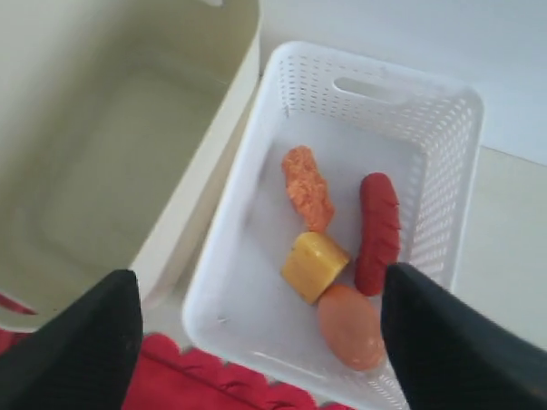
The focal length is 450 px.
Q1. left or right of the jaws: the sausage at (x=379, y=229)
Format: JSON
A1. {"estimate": "right"}

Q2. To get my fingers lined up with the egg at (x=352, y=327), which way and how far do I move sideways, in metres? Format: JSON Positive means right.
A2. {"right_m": 0.066}

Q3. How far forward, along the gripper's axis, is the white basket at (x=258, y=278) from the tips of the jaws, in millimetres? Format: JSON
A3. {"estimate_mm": 197}

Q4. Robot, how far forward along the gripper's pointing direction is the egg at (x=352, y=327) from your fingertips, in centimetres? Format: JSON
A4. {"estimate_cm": 14.9}

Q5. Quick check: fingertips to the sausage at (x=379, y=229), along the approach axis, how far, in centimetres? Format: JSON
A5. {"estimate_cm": 20.0}

